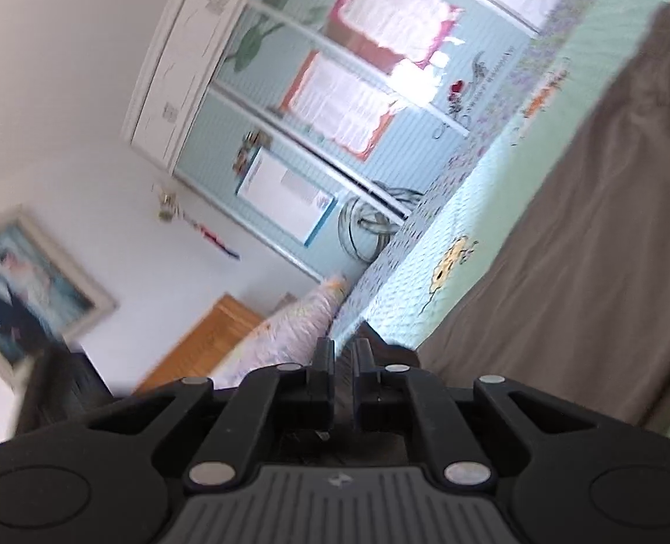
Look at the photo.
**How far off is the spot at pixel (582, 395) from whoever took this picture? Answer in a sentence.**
The range from the camera to the spot at pixel (582, 395) is 5.4 inches.

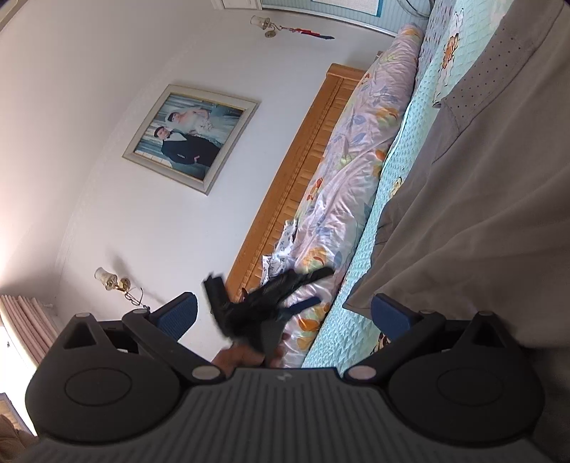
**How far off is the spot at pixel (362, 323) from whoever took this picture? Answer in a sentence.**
The range from the camera to the spot at pixel (362, 323) is 13.7 inches.

